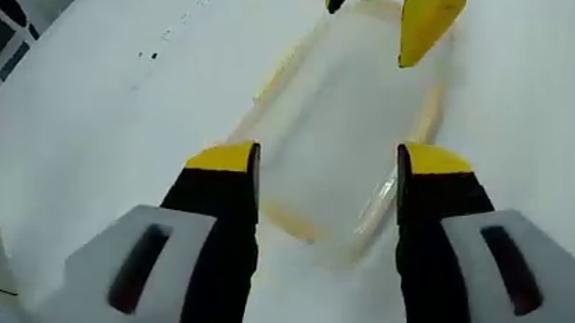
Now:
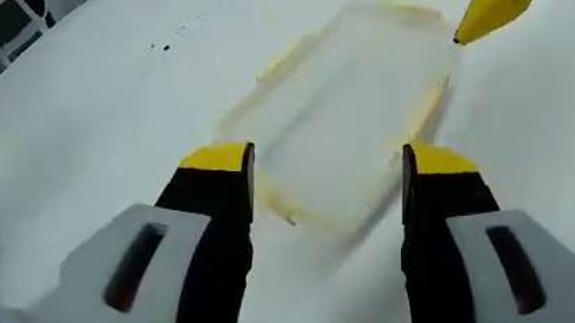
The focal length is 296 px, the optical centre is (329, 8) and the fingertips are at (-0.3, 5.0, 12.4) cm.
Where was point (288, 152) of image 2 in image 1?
[292, 169]
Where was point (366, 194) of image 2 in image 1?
[372, 207]
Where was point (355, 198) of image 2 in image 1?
[361, 212]
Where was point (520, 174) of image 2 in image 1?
[518, 173]
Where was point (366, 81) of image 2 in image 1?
[362, 86]
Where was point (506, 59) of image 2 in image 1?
[498, 50]
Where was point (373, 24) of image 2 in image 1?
[362, 24]
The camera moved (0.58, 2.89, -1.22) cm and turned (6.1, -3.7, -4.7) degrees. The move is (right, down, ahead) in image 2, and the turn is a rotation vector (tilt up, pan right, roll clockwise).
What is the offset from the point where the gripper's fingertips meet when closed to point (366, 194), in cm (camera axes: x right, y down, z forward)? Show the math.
In image 1: (372, 207)
Lens distortion: too large to triangulate
Depth by eye: about 18.0 cm
Right of the camera: about 2.7 cm
Down from the camera: about 13.2 cm
From the fingertips = (right, down, depth) - fingertips = (2.7, 13.2, 18.0) - (-0.3, 5.0, 12.4) = (3.0, 8.2, 5.6) cm
Would closing now pinch that exact spot? no
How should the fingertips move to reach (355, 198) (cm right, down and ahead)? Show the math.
In image 1: (361, 212)
Lens distortion: too large to triangulate
Depth by eye: about 17.9 cm
Right of the camera: about 1.9 cm
Down from the camera: about 13.5 cm
From the fingertips = (right, down, depth) - fingertips = (1.9, 13.5, 17.9) - (-0.3, 5.0, 12.4) = (2.2, 8.5, 5.5) cm
Would closing now pinch that exact spot? no
